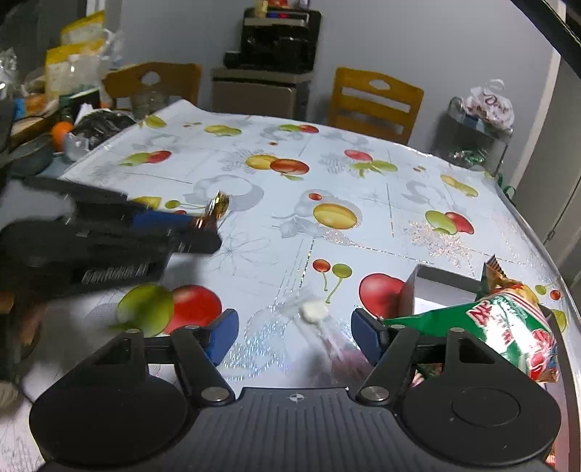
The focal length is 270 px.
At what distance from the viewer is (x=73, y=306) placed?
180 mm

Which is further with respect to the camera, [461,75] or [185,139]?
[461,75]

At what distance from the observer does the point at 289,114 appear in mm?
1057

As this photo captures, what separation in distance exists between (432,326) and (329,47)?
57.34 inches

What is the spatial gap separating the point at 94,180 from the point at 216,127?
29.5 centimetres

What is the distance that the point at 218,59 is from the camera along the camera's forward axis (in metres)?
1.243

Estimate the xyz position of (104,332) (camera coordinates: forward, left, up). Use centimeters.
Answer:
(17.1, 15.6, -6.8)

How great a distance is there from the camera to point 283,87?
982mm

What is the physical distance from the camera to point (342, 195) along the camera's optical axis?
36.8cm

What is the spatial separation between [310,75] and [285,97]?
30.0 cm

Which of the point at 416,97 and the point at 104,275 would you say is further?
the point at 416,97

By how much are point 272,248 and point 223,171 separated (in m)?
0.181

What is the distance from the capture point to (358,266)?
266 millimetres

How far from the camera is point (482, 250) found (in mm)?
317

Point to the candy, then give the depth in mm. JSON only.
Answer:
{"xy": [214, 210], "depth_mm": 205}

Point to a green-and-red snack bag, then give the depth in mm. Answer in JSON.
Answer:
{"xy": [508, 327], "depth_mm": 110}

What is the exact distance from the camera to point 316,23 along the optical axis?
38.92 inches

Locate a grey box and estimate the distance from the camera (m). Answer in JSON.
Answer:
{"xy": [432, 287], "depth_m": 0.218}

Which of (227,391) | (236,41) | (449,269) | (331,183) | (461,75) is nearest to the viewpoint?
(227,391)

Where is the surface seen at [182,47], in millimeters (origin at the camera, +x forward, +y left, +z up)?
(1192, 695, 1219)

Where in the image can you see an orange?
(60, 130)
